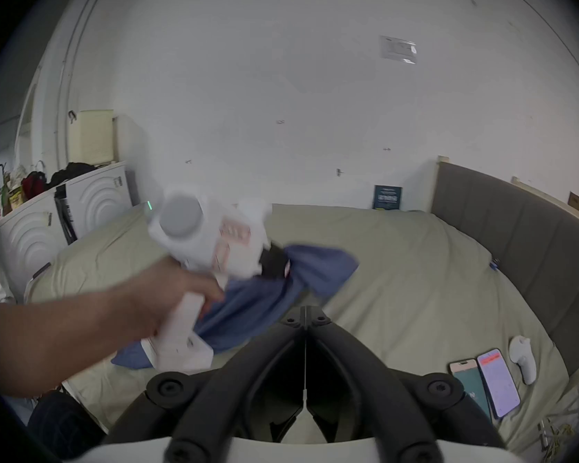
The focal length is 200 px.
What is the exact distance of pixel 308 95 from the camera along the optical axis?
90.2cm

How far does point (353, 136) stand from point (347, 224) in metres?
0.52

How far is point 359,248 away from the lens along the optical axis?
639mm

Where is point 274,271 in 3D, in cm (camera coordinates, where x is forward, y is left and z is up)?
(26.7, 2.1, -5.6)

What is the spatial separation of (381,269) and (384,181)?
71.5cm

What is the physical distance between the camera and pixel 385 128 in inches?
35.62

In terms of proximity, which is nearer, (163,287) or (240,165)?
(163,287)

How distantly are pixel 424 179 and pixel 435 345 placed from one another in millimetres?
1025

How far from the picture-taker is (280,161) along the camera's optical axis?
108.7 cm

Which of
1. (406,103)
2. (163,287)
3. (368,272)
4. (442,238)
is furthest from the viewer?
(406,103)

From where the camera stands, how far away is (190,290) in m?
0.19

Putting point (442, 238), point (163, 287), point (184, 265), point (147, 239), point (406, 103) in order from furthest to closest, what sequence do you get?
point (406, 103)
point (147, 239)
point (442, 238)
point (184, 265)
point (163, 287)

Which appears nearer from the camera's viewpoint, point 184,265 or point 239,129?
point 184,265

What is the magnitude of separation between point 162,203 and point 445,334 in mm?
531

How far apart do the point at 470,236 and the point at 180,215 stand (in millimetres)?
927

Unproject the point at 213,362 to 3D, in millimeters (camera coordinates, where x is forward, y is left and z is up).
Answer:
(298, 145, -244)

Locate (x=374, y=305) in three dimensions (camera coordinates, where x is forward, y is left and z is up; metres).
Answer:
(0.409, -0.195, -0.176)

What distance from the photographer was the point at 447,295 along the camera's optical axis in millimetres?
383

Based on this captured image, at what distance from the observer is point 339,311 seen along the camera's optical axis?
0.41 m

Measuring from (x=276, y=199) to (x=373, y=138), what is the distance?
672 mm

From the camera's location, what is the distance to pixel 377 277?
1.621ft

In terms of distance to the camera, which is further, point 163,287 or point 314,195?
point 314,195

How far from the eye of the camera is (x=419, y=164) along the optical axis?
942 millimetres
